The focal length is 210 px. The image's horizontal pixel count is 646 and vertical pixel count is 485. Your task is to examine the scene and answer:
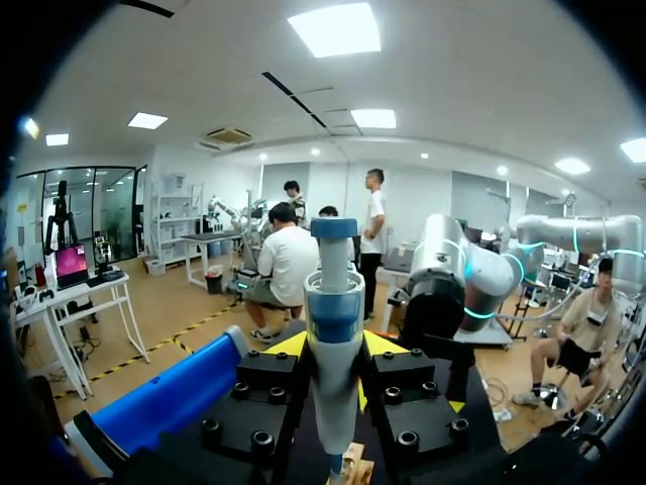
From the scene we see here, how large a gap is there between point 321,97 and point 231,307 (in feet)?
9.301

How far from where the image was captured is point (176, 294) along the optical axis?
241.9cm

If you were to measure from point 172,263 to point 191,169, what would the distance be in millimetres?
2191

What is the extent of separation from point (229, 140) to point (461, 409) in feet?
15.766

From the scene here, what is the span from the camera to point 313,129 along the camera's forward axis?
131.44 inches

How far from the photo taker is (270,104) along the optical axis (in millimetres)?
2294

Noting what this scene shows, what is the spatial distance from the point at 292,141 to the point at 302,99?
64.96 inches

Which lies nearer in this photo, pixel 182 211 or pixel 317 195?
pixel 182 211

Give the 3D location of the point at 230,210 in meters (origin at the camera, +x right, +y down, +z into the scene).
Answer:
(-1.340, -0.545, 2.548)

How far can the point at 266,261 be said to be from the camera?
4.834 ft

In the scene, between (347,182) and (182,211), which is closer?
(182,211)

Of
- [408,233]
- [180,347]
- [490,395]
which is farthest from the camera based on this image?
[408,233]

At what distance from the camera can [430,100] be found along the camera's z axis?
1.844m

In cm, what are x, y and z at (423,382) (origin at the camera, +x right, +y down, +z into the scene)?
(3.7, 5.4, 7.1)

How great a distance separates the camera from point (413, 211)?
4891 millimetres

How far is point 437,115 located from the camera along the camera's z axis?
217.0 centimetres

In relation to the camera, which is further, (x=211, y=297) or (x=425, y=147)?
(x=425, y=147)

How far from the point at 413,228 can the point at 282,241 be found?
13.844ft

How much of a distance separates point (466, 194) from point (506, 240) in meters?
3.427

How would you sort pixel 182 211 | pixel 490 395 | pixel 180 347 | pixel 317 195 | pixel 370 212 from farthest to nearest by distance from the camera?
pixel 317 195, pixel 182 211, pixel 370 212, pixel 180 347, pixel 490 395

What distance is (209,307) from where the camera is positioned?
2276 mm

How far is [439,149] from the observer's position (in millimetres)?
3184

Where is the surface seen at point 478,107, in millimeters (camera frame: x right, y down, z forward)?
(1702, -1688, 1627)
